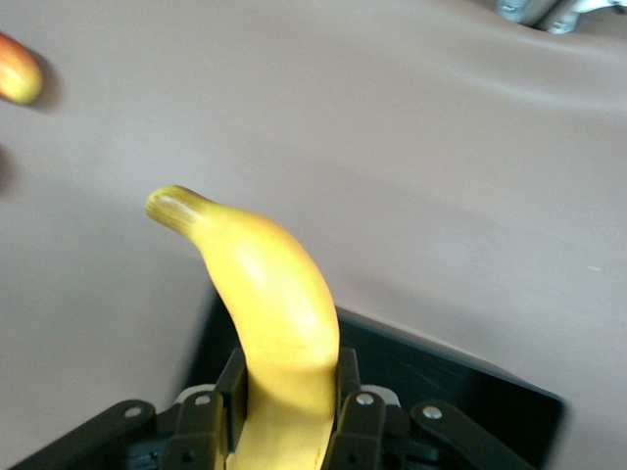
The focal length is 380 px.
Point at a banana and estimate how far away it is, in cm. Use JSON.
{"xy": [275, 305], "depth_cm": 14.6}
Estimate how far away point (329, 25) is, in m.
0.420
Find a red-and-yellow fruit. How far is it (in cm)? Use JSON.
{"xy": [18, 79], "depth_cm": 39.5}
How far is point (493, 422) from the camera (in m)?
0.406
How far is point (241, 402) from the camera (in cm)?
13.9
